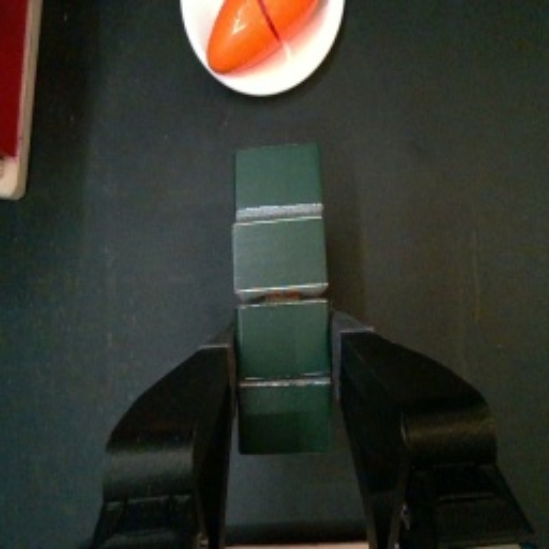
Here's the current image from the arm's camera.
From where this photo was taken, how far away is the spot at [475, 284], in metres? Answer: 0.206
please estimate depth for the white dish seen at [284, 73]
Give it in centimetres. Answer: 21.2
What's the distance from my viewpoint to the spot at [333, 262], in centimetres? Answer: 21.0
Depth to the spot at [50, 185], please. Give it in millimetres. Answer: 219
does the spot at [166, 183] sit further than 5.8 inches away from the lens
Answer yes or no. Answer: Yes.
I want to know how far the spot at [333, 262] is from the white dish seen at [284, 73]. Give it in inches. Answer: 3.7
